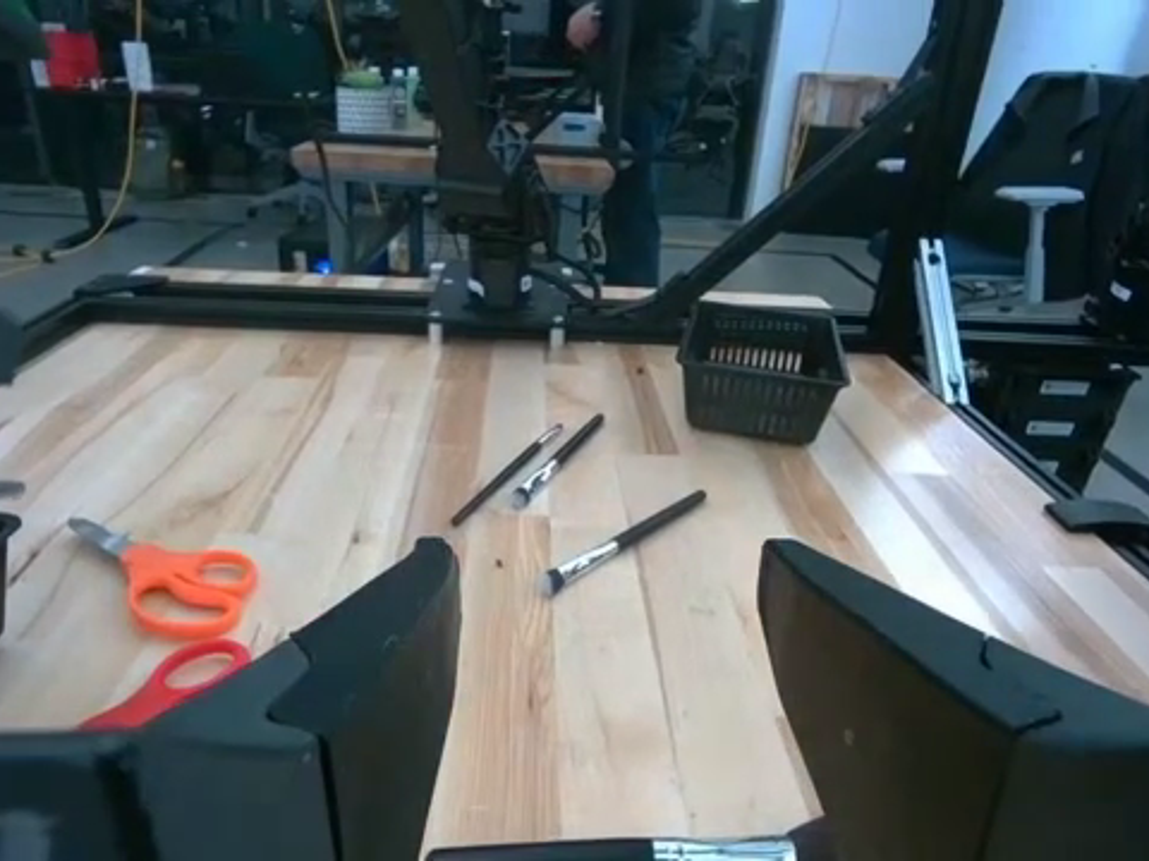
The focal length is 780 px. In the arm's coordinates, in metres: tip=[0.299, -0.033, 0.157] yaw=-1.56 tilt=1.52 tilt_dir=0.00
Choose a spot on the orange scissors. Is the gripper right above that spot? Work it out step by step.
Orange scissors: pixel (168, 572)
Spot straight below the gripper: below the picture
Gap right in the picture ≈ -0.186 m
Gap up in the picture ≈ 0.220 m
Picture right, in the arm's axes = (cos(yaw), sin(yaw)) = (cos(-1.56), sin(-1.56)) = (0.011, -1.000)
Picture up, in the arm's axes = (-sin(yaw), cos(yaw)) = (1.000, 0.011)
Move = gap right × picture right + gap up × picture up = -0.186 × (0.011, -1.000) + 0.220 × (1.000, 0.011) = (0.218, 0.188) m
Goal = tip + move = (0.299, -0.033) + (0.218, 0.188) = (0.517, 0.155) m
Distance to move = √(0.218² + 0.188²) = 0.288 m
Lined up (within 0.02 m)? 0.288 ≥ 0.02, so no
